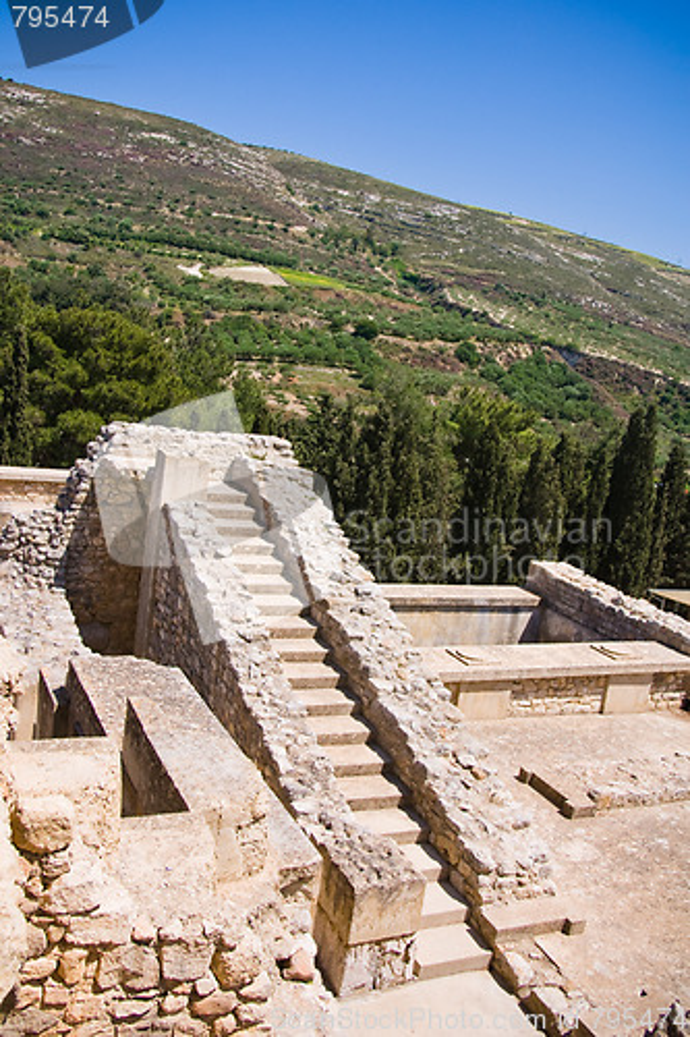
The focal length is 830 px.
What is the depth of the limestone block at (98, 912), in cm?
278.7
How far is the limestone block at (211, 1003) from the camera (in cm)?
315.6
